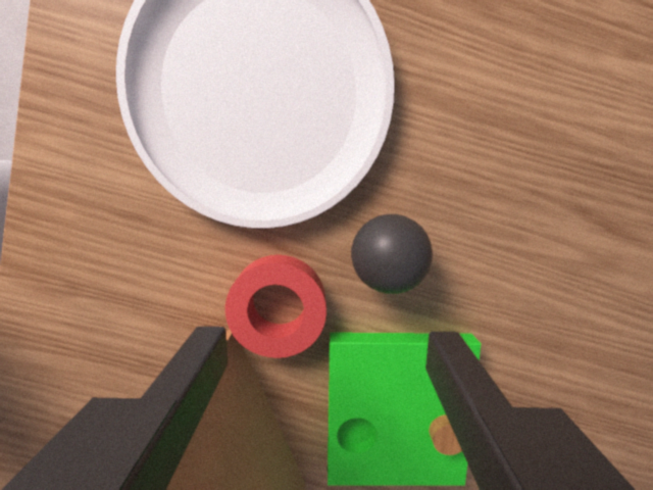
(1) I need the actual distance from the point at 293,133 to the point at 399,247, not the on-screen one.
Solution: 86 mm.
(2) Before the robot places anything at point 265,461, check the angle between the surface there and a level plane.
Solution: 90 deg.
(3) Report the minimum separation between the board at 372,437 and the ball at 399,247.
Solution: 35 mm.
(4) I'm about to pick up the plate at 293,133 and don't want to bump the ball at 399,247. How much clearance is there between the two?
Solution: 18 mm.
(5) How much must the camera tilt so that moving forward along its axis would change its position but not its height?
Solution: 78 deg.
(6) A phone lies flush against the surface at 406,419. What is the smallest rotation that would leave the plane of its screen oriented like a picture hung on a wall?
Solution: 90 deg.
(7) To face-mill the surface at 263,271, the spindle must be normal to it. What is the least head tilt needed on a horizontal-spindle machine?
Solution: 89 deg.
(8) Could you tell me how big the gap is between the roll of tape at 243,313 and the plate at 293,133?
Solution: 19 mm.
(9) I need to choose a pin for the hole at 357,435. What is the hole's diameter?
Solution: 25 mm.
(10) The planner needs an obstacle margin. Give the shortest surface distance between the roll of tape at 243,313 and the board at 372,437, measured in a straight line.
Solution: 9 mm.
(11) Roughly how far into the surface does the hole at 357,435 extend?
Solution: 8 mm.
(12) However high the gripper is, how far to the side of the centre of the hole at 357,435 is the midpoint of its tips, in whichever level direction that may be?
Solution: 98 mm.
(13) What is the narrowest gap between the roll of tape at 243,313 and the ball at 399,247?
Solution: 22 mm.
